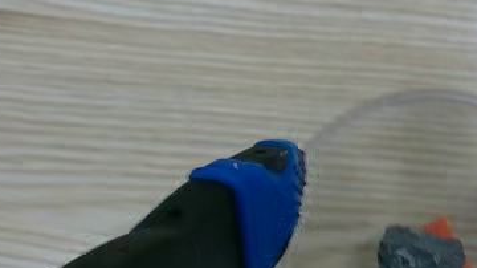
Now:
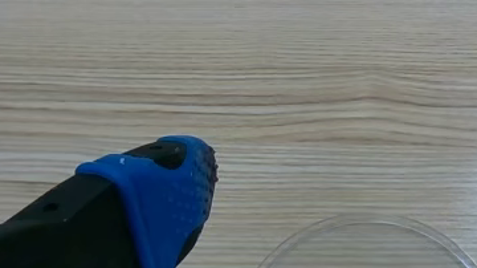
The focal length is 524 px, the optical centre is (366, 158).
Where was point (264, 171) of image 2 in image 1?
[305, 15]
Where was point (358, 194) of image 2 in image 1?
[432, 57]
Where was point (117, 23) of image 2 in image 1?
out of view
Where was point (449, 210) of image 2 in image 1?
out of view
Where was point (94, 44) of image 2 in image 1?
out of view
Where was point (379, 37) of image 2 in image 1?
out of view
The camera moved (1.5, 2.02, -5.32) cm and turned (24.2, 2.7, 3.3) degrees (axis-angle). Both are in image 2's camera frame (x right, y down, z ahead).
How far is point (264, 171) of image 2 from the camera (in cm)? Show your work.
Same point in image 1: (305, 15)
Lens distortion: small
Corrected for the turn = (305, 15) rotated by (-24.2, -2.7, -3.3) degrees = (279, 245)
Disparity in y = 245 - 171 = 74 px
Pixels from centre = 245 - 158 = 87 px
Depth = (focal length × move down - pixels from centre × move ahead) / disparity = (524 × 2.02 - 87 × (-5.32)) / 74 = (1058.48 - (-462.84)) / 74 = 1521.32 / 74 = 20.6 cm
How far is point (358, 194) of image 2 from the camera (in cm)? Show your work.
Same point in image 1: (432, 57)
Lens distortion: small
Corrected for the turn = (432, 57) rotated by (-24.2, -2.7, -3.3) degrees = (408, 279)
Disparity in y = 279 - 194 = 85 px
Pixels from centre = 279 - 158 = 121 px
Depth = (focal length × move down - pixels from centre × move ahead) / disparity = (524 × 2.02 - 121 × (-5.32)) / 85 = (1058.48 - (-643.72)) / 85 = 1702.2 / 85 = 20.0 cm
